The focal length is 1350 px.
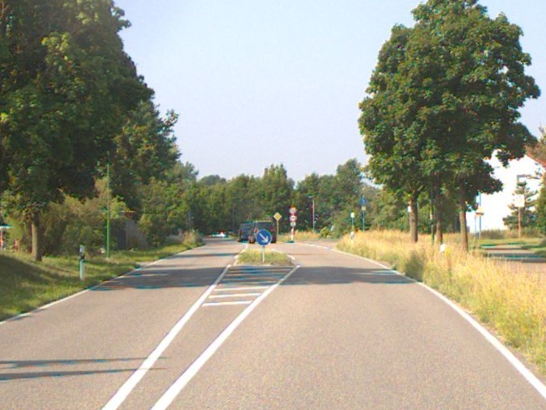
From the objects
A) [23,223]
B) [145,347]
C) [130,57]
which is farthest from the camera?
[23,223]

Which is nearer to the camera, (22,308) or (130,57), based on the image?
(22,308)

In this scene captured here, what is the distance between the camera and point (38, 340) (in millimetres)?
18851

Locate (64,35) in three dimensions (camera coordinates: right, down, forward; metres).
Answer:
(-5.30, -4.10, 34.71)

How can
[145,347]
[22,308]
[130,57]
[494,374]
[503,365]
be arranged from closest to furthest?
[494,374] → [503,365] → [145,347] → [22,308] → [130,57]

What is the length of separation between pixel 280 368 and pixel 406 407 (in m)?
3.13

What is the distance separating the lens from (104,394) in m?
12.4

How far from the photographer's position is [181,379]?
43.9 feet

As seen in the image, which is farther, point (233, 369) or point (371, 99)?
point (371, 99)

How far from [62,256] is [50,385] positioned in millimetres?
37168

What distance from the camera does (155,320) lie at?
22103 millimetres

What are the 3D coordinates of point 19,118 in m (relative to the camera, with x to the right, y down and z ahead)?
(-6.39, -2.08, 34.44)

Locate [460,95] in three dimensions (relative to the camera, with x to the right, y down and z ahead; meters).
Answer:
(7.11, -3.95, 51.13)

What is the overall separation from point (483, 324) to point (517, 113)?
108 feet

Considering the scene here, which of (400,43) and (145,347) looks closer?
(145,347)

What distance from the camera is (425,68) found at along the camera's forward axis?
170 ft

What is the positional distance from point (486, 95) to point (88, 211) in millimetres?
15799

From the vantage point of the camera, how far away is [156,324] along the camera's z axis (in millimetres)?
21099

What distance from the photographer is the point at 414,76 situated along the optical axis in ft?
164

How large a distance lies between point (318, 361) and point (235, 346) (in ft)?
6.89

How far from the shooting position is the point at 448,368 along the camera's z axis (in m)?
14.7

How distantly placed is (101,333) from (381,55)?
3480cm

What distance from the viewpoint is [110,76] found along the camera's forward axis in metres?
37.6
